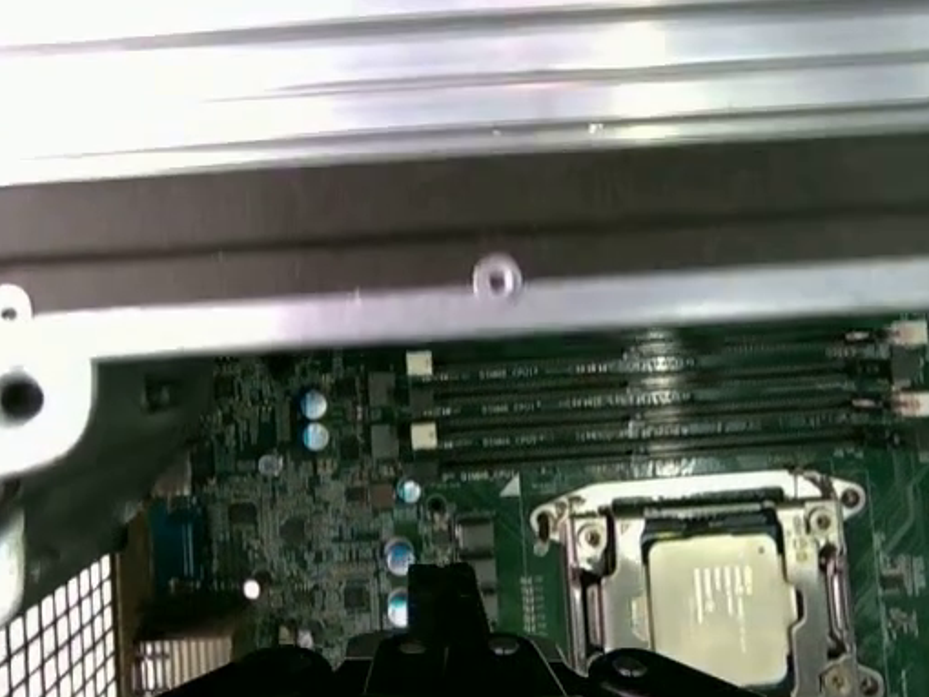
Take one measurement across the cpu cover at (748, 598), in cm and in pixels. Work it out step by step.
Physical span ~ 8.2 cm
Endpoints: (571, 613), (847, 591)
Span in the image = sqrt((847 - 571)**2 + (613 - 591)**2) = 277 px
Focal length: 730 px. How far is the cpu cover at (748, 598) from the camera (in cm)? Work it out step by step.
Distance from the camera = focal length * physical span / span in the image = 730 * 8.2 / 277 = 21.6 cm
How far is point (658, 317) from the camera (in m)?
0.074
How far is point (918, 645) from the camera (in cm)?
21.6
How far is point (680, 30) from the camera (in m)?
0.256
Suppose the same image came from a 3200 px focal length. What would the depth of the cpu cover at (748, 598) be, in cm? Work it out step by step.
Distance from the camera = focal length * physical span / span in the image = 3200 * 8.2 / 277 = 94.7 cm
